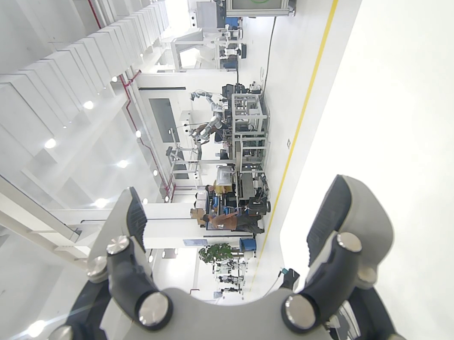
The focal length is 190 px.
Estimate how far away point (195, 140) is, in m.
4.565
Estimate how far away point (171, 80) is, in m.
6.827
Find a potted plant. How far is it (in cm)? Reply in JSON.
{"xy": [215, 255], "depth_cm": 620.2}
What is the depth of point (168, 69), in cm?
694.0
